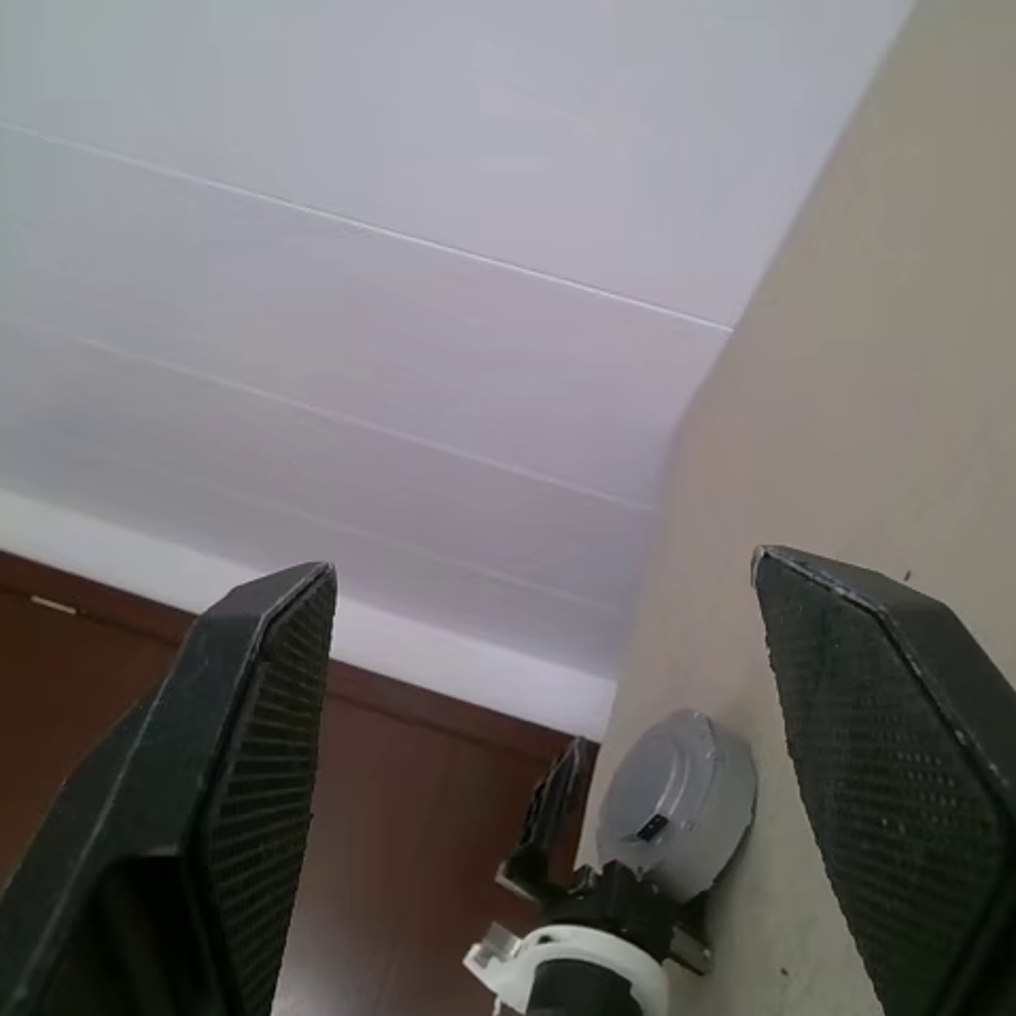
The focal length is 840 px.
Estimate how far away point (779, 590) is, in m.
0.097
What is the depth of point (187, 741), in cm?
6.3
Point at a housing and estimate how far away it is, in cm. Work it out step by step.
Pixel: (677, 790)
Edges: (642, 873), (722, 726)
Apparent span = √((722 − 642)² + (873 − 726)²) = 167 px
Physical span ≈ 7.7 cm
Depth = focal length × physical span / apparent span = 840 × 7.7 / 167 = 38.7 cm
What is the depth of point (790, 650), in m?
0.095
